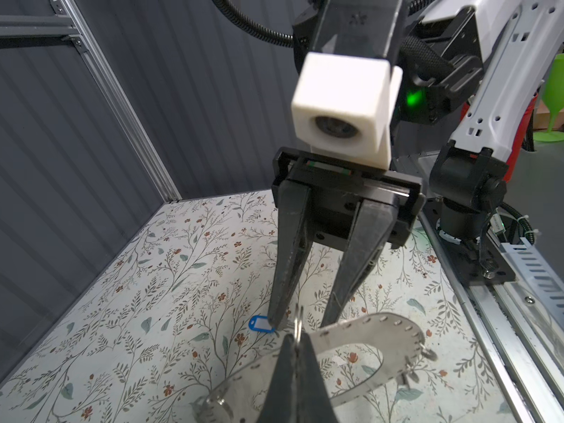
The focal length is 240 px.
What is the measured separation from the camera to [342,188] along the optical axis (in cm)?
14.4

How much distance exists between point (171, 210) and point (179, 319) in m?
0.40

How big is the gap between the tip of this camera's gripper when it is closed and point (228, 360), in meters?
0.30

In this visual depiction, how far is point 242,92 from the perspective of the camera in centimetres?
62.6

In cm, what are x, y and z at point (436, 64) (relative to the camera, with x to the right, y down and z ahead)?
(12.3, -10.9, 18.1)

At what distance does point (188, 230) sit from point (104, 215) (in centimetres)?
21.7

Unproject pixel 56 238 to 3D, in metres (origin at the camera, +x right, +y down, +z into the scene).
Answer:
(-0.475, 0.054, 0.532)

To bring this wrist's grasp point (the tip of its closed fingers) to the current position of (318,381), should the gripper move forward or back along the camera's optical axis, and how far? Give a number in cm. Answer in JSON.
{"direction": "back", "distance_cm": 2.5}

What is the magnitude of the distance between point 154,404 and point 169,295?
17.6cm

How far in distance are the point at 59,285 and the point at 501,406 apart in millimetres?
755

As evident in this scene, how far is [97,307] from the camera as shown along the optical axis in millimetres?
492

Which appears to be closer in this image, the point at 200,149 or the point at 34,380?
the point at 34,380

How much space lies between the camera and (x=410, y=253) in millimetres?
398

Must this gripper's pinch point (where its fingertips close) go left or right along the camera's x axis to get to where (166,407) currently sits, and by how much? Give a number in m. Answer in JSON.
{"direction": "left", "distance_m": 0.152}

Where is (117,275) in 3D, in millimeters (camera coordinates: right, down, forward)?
(-365, 135, 553)

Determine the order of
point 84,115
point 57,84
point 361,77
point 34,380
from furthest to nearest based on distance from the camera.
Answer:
1. point 84,115
2. point 57,84
3. point 34,380
4. point 361,77

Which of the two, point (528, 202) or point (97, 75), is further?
point (97, 75)

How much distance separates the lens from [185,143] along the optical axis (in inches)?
29.11

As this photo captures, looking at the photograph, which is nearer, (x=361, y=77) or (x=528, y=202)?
(x=361, y=77)

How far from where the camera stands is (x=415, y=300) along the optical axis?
33.3 centimetres

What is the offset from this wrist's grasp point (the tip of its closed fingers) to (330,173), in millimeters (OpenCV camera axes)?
(27, -73, 58)

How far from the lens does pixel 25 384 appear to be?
396 mm

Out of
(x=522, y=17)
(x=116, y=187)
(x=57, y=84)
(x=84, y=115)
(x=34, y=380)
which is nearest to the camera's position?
(x=522, y=17)

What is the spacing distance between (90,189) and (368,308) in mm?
675

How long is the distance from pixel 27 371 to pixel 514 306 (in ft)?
2.45

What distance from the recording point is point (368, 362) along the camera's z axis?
289 millimetres

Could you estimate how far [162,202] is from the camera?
0.83 metres
